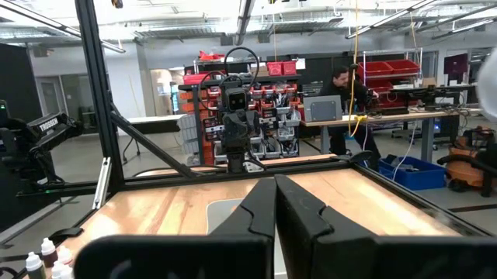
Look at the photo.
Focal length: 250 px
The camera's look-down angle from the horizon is 13 deg.
